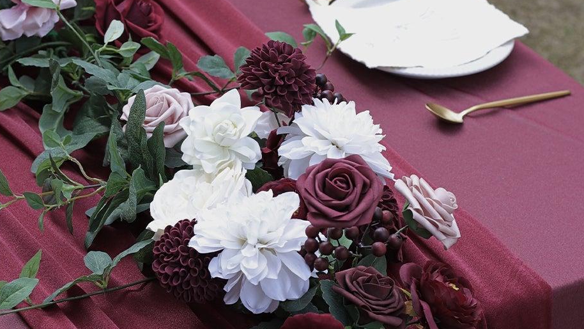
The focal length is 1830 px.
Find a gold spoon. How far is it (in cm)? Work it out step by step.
Location: (490, 105)
Endpoints: (431, 112), (569, 93)
Apparent size = sqrt((569 - 431)**2 + (112 - 93)**2) = 139 px
True size ~ 15.2 cm
Depth = focal length * true size / apparent size = 1830 * 15.2 / 139 = 200.1 cm
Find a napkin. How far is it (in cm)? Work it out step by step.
Location: (420, 27)
Endpoints: (323, 27), (523, 25)
Apparent size = sqrt((523 - 323)**2 + (27 - 25)**2) = 200 px
True size ~ 23.2 cm
Depth = focal length * true size / apparent size = 1830 * 23.2 / 200 = 212.3 cm
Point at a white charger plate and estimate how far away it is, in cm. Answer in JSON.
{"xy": [414, 70], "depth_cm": 204.4}
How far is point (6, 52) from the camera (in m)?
1.98
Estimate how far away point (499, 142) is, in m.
1.97
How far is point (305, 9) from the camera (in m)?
2.18
